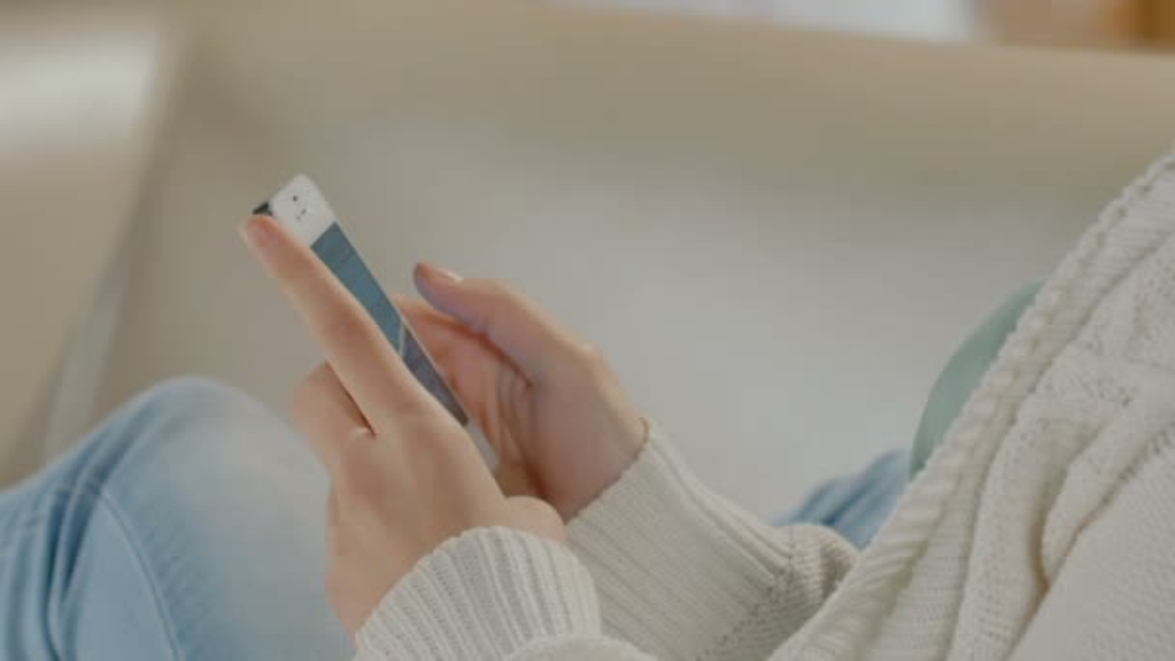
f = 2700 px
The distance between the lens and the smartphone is 112 cm.
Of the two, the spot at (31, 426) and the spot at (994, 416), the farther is the spot at (31, 426).
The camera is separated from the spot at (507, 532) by 99 cm.
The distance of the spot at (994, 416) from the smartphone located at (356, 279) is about 27 cm.
